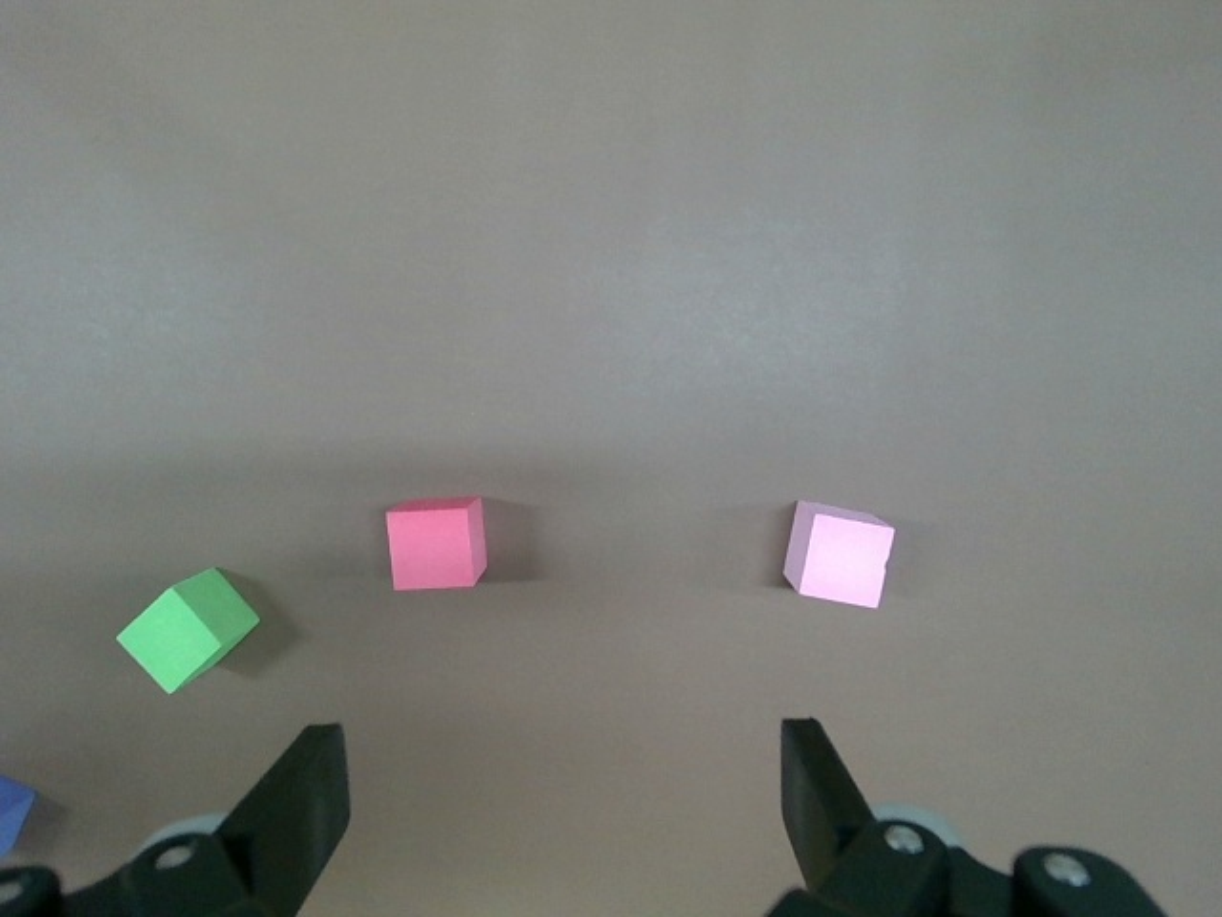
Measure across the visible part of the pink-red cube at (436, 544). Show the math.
Physical size ≈ 6.6 cm
Edge pixels: (434, 499), (439, 586)
Size in pixels = √((439 - 434)² + (586 - 499)²) = 87 px
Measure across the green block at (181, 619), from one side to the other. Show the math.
Physical size ≈ 6.3 cm
Edge pixels: (161, 597), (217, 660)
Size in pixels = √((217 - 161)² + (660 - 597)²) = 84 px
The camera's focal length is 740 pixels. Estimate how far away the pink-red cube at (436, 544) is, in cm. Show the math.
Depth = focal length × physical size / size in pixels = 740 × 6.6 / 87 = 56.1 cm
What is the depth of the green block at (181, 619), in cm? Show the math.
Depth = focal length × physical size / size in pixels = 740 × 6.3 / 84 = 55.5 cm
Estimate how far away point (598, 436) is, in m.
0.593
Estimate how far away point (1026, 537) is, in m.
0.595
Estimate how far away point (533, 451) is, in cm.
59.5
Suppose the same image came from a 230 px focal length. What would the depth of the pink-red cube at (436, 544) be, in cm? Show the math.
Depth = focal length × physical size / size in pixels = 230 × 6.6 / 87 = 17.4 cm
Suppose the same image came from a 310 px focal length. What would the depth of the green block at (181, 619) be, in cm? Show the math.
Depth = focal length × physical size / size in pixels = 310 × 6.3 / 84 = 23.2 cm
